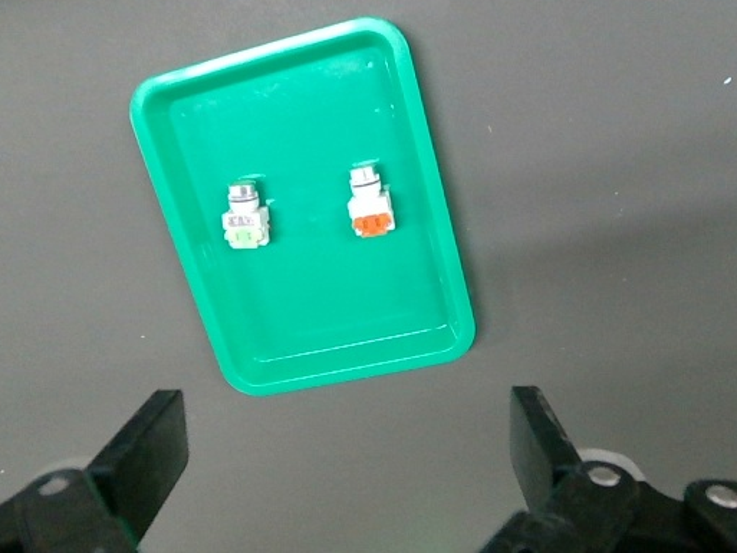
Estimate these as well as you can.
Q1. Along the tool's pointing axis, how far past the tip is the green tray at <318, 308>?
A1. 408 mm

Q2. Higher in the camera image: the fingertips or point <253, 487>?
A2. The fingertips

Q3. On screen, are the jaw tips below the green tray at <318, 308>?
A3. Yes

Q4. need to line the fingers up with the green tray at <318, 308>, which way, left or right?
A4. Left

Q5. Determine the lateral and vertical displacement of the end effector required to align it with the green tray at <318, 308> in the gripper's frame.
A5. Left by 60 mm; down by 71 mm

